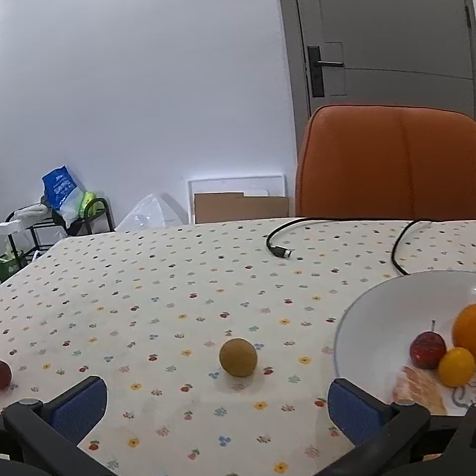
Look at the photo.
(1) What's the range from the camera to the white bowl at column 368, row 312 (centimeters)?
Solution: 23.2 cm
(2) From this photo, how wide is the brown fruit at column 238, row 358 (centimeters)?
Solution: 2.6 cm
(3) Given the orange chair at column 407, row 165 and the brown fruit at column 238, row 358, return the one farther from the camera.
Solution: the orange chair
